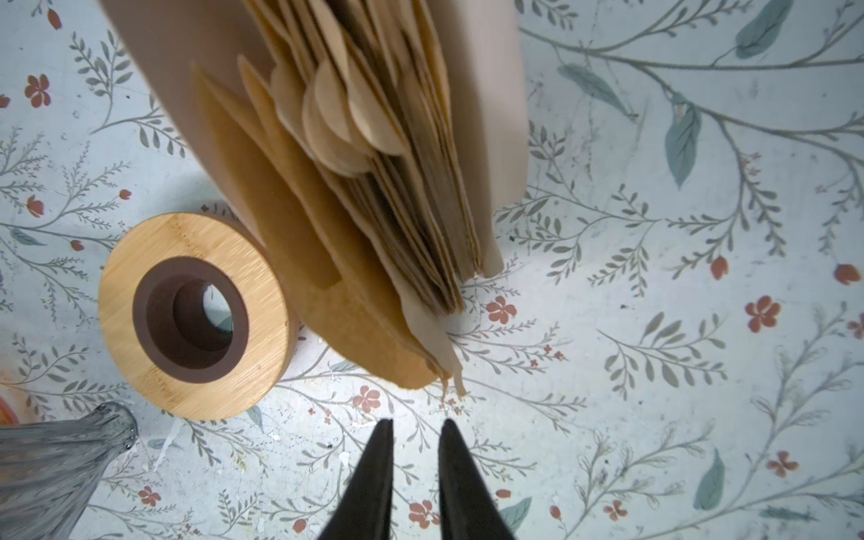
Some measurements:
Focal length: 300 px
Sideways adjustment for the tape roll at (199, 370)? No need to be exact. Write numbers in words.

Left: one hundred eight millimetres

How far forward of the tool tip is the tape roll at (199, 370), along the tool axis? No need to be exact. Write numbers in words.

Fifty-three millimetres

